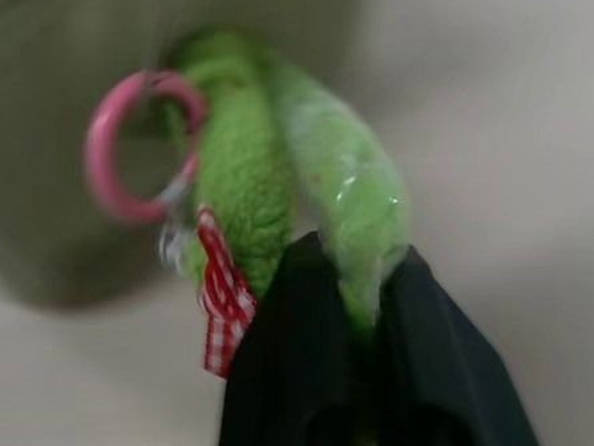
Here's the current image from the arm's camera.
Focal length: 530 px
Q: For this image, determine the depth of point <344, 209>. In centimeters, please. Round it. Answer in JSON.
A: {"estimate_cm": 7}
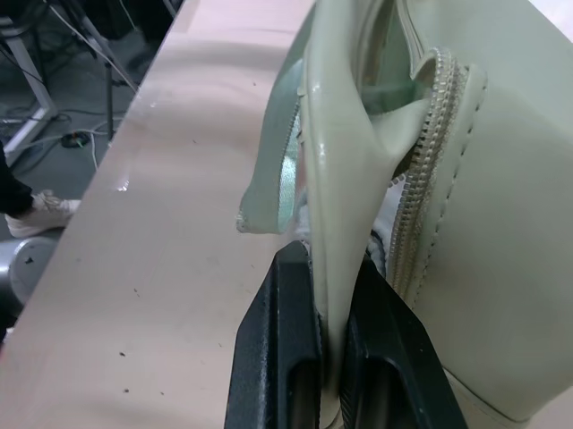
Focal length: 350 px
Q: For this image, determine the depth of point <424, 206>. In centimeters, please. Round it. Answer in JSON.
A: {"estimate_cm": 7}
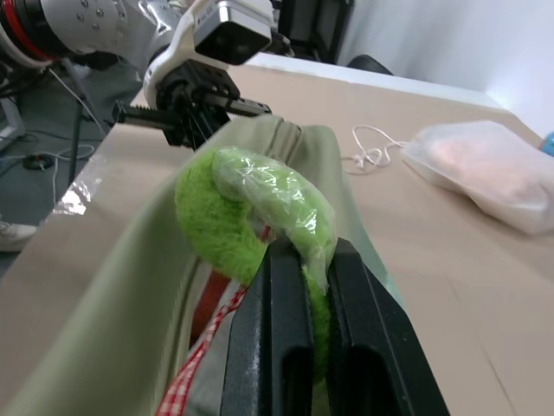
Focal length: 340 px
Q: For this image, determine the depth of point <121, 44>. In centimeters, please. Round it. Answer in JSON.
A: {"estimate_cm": 27}
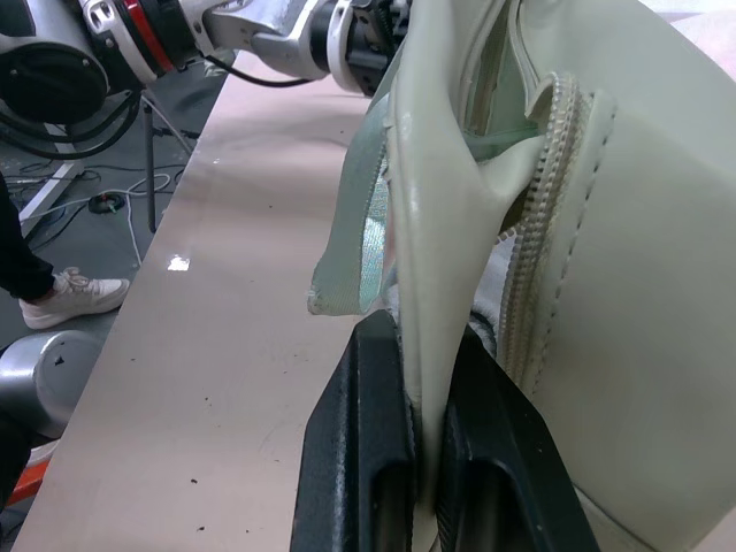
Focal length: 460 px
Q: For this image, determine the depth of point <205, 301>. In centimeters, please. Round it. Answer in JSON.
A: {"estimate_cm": 28}
